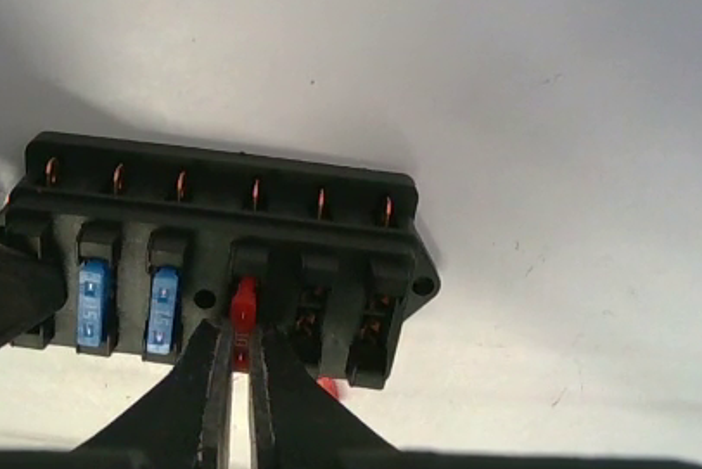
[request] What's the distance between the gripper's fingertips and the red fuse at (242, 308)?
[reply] 0.007 m
